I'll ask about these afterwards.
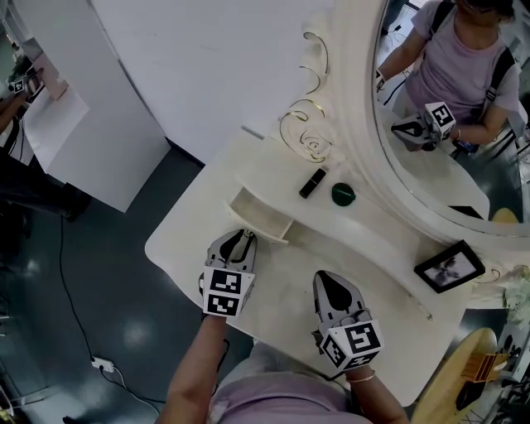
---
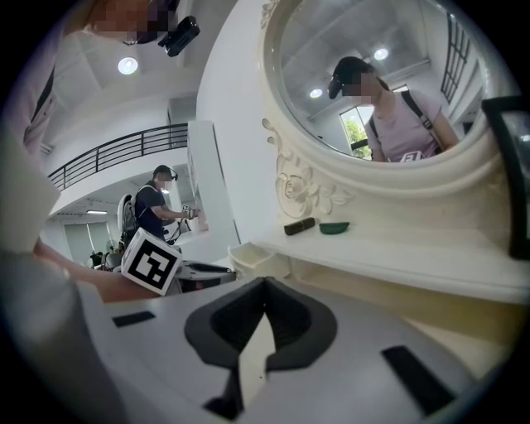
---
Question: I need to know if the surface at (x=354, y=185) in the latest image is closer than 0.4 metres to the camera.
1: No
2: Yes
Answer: 2

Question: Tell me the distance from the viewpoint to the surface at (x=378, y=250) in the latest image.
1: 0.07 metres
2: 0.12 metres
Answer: 2

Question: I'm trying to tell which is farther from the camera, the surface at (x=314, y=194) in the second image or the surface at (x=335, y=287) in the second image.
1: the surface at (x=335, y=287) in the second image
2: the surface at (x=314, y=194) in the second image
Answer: 2

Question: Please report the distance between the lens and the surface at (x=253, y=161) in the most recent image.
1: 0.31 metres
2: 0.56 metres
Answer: 2

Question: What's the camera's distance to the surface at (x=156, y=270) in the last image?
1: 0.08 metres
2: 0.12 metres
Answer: 2

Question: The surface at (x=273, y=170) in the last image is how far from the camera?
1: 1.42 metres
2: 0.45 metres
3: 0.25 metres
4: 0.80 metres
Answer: 2

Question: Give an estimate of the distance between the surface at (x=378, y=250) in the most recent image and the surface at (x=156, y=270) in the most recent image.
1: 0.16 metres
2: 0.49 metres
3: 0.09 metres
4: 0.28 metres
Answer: 4

